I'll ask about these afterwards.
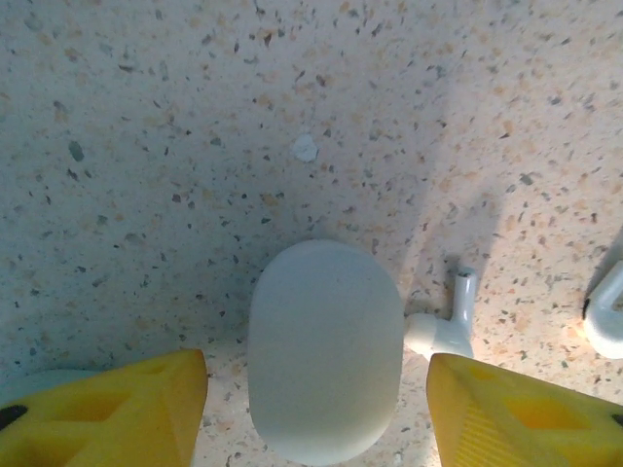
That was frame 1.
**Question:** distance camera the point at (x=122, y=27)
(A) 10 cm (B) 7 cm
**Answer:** A

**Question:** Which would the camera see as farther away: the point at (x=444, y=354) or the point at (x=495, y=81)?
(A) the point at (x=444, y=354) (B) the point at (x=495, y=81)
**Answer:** B

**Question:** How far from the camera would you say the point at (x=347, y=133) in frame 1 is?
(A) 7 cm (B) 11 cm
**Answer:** B

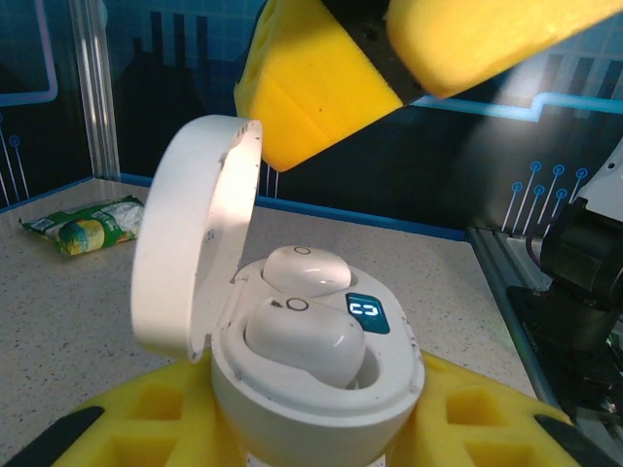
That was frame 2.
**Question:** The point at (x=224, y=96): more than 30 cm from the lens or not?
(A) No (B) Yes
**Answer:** B

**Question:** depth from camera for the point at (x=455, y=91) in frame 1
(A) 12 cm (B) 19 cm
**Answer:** A

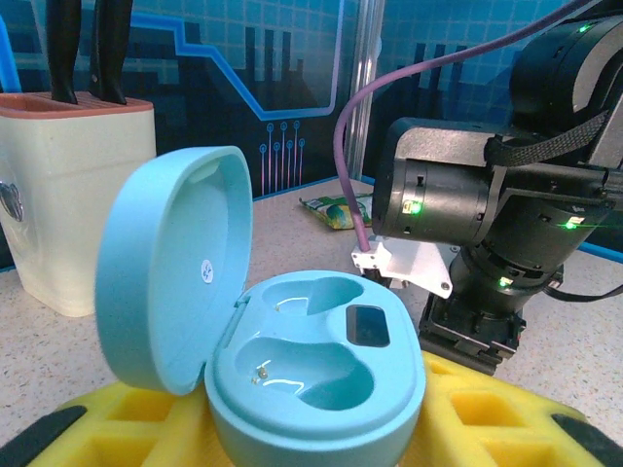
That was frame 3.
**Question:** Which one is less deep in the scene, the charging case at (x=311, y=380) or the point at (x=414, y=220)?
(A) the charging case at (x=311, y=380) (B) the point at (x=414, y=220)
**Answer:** A

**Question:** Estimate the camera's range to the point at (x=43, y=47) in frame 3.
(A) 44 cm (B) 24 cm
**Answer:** A

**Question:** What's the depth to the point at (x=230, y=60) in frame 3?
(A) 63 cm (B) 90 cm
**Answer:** A

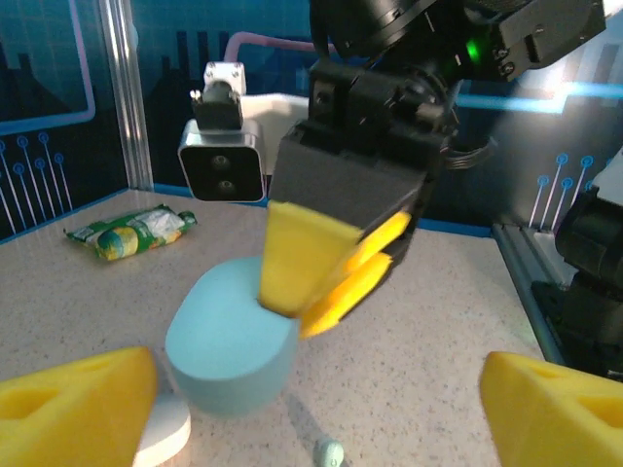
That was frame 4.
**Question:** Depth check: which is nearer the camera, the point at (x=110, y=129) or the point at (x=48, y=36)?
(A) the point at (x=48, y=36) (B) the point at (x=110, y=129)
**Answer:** A

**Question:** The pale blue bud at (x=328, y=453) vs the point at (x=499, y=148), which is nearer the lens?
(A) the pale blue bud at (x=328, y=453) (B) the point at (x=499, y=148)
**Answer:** A

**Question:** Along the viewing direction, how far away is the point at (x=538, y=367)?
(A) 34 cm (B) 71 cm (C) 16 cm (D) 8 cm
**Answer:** D

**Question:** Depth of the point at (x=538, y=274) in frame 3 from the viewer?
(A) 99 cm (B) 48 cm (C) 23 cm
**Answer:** C

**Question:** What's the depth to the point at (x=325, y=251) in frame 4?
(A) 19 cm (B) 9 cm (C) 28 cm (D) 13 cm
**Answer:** D

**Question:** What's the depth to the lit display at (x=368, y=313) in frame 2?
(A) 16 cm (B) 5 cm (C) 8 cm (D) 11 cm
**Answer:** C

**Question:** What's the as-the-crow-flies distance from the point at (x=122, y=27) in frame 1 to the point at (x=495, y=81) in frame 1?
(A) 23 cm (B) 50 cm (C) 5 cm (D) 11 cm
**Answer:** D

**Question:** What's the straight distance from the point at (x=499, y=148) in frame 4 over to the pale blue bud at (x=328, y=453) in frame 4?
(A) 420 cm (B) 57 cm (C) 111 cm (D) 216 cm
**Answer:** B

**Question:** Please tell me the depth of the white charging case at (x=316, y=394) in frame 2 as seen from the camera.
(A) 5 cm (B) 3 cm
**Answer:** A

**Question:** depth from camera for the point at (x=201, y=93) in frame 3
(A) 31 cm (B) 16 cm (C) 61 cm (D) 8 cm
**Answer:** C

